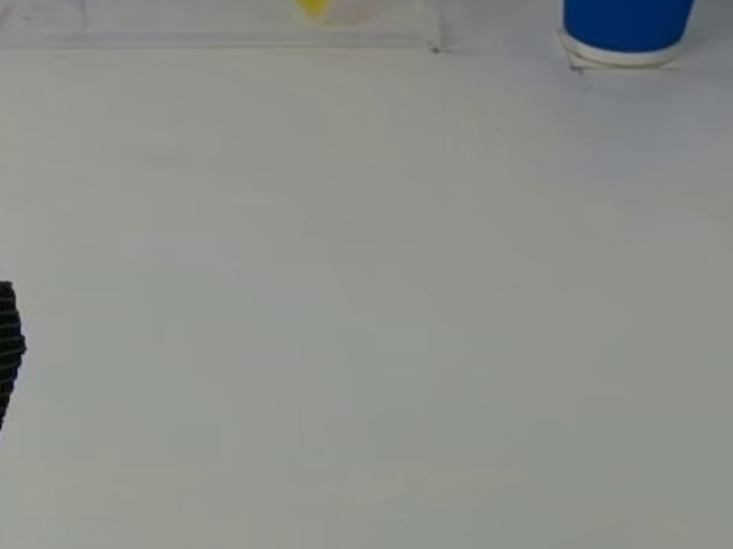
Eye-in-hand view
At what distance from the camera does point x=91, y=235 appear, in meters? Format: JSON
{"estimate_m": 0.386}
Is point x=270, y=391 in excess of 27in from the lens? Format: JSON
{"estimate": false}
